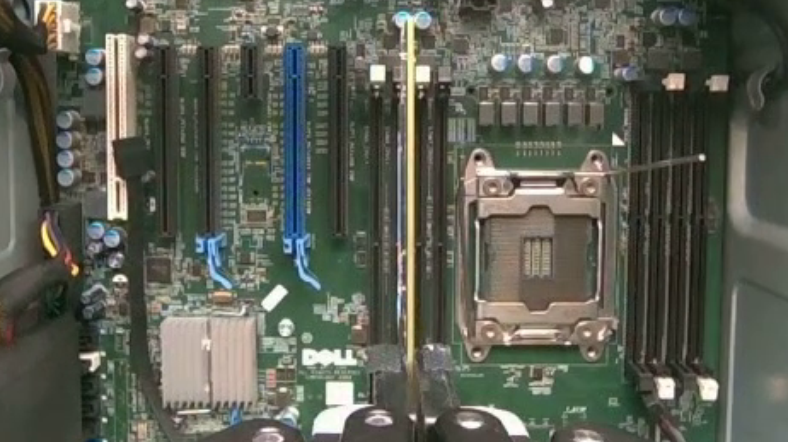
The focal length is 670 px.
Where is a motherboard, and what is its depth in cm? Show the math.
Location: (560, 89)
Edge pixels: (64, 186), (722, 184)
Apparent size = sqrt((722 - 64)^2 + (186 - 184)^2) = 658 px
Actual size ≈ 31.7 cm
Distance from the camera = focal length * actual size / apparent size = 670 * 31.7 / 658 = 32.3 cm
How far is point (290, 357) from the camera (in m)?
0.327
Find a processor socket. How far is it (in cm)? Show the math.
Location: (538, 229)
Edge pixels: (537, 171), (537, 345)
Apparent size = 345 - 171 = 174 px
Actual size ≈ 8.4 cm
Distance from the camera = focal length * actual size / apparent size = 670 * 8.4 / 174 = 32.3 cm
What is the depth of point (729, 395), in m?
0.320
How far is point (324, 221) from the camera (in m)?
0.323
